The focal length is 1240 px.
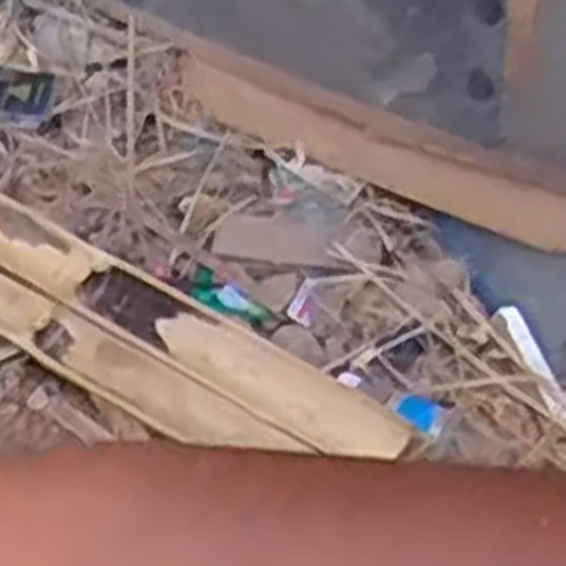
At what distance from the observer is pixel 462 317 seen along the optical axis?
102.6cm

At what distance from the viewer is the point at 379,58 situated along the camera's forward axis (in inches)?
40.05

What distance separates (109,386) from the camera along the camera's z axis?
96.6 cm

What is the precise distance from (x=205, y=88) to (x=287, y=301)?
0.274 m

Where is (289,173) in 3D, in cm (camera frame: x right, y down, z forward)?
(0.5, -9.9, 111.9)

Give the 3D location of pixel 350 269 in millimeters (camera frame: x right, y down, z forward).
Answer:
(56, -11, 1050)

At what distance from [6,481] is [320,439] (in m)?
0.611

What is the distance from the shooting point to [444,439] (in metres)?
0.951

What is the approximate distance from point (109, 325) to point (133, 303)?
2.8 cm

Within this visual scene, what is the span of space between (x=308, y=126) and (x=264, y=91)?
0.180ft

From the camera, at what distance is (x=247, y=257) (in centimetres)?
108.2

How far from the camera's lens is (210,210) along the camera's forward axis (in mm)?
1096

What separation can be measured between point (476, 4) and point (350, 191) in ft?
0.820

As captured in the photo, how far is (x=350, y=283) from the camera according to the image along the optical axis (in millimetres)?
1047

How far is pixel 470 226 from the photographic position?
1.055 m

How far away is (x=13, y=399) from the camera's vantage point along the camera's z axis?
0.997 meters

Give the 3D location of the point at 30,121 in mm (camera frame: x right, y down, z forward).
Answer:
(-243, -156, 1178)
